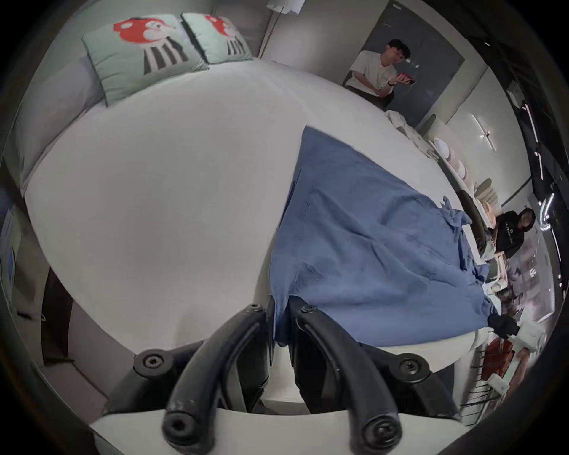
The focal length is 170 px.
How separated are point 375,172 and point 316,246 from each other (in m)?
0.22

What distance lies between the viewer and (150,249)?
11.9 cm

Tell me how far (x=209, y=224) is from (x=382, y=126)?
0.78m

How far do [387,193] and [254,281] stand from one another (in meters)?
0.25

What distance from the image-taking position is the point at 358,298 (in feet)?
0.48

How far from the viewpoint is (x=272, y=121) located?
0.27m

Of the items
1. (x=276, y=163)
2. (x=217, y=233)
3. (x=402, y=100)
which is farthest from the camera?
(x=402, y=100)

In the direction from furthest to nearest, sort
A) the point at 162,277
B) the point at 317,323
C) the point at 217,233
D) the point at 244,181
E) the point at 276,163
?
the point at 276,163 → the point at 244,181 → the point at 217,233 → the point at 162,277 → the point at 317,323

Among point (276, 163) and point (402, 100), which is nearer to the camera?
point (276, 163)

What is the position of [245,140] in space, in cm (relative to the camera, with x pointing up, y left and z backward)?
(12.7, 5.8, -22.2)

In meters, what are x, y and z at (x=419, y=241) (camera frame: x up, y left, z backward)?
(-0.024, -0.226, -0.225)

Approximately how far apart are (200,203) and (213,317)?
10.9 cm

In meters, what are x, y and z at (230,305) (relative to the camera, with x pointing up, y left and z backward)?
(-0.062, 0.043, -0.121)

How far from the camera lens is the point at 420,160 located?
53.5 centimetres

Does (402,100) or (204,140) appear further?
(402,100)

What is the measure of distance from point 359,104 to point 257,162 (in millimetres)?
831

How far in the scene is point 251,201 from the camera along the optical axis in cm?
17.4

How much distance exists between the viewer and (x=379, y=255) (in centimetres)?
17.8

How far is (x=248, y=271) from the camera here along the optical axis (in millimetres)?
139

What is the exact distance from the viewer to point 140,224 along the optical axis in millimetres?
125

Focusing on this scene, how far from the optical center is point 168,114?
0.21 metres

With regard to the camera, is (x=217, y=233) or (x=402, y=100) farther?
(x=402, y=100)

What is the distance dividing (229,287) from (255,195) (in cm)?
9.9
